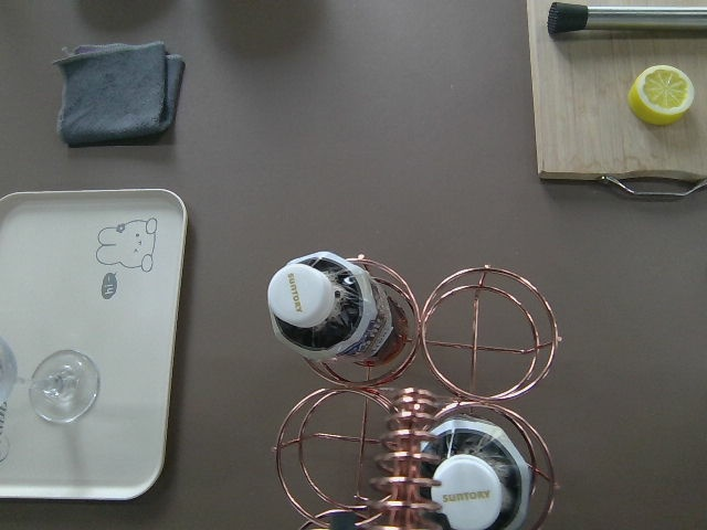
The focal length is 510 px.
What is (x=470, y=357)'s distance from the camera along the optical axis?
1.628 feet

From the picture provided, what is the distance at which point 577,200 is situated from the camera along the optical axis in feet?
1.75

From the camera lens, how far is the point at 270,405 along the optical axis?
493 mm

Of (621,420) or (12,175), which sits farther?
(12,175)

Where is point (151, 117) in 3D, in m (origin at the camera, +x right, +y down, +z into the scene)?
(-0.224, -0.167, 0.569)

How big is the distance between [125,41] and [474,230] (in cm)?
47.4

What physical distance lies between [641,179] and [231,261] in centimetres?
43.7

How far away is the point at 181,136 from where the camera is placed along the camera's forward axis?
22.83 inches

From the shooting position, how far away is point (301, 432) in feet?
1.58

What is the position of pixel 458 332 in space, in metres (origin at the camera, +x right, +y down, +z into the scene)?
(0.103, 0.064, 0.503)

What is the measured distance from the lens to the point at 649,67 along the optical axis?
56.0 cm

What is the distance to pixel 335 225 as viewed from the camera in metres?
0.54

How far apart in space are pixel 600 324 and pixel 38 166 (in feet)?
2.05

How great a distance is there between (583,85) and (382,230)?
273 mm

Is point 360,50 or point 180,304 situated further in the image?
point 360,50

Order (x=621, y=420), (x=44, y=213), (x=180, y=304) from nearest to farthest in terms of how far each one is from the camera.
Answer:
(x=621, y=420)
(x=180, y=304)
(x=44, y=213)

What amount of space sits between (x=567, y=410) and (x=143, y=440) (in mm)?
400

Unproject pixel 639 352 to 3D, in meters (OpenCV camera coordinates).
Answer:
(0.271, 0.081, 0.489)

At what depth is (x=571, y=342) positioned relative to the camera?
0.49 metres

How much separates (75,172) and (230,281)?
224 mm

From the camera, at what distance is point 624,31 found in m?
0.57

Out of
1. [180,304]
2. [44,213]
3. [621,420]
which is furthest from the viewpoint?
[44,213]
